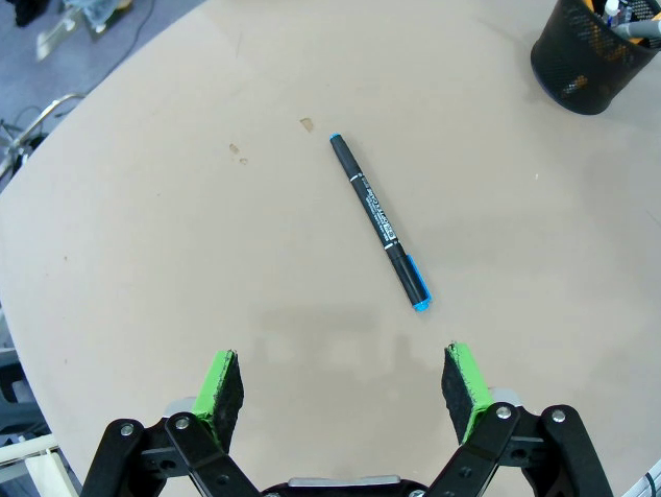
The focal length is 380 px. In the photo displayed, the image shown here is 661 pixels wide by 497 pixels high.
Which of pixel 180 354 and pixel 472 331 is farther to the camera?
pixel 180 354

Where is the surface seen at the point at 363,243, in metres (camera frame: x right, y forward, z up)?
(0.022, 0.250, 0.003)

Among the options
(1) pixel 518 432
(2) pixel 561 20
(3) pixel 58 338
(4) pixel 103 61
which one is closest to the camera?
(1) pixel 518 432

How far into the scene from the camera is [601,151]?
0.23 meters

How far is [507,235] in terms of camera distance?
23.7 cm

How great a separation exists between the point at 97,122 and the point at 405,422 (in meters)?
0.37

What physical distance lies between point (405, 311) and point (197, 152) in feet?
0.64

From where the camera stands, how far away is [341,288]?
249 millimetres

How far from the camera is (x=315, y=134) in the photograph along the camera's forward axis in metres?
0.26

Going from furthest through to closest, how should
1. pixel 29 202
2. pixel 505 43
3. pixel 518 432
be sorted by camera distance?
pixel 29 202 → pixel 505 43 → pixel 518 432

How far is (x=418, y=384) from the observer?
0.766 ft

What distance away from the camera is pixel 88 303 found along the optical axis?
10.94 inches

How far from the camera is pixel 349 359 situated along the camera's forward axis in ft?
0.80

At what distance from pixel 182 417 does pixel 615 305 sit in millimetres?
279

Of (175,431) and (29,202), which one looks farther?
(29,202)

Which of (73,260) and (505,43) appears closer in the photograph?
(505,43)

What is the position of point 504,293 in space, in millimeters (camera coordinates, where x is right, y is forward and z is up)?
(116, 233, -30)

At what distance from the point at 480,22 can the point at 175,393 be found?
384mm

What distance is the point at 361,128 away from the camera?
26.0 cm

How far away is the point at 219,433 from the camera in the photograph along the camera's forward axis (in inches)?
4.15

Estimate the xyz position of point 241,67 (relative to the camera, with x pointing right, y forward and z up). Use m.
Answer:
(-0.073, 0.281, 0.149)

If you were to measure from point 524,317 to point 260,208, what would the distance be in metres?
0.20
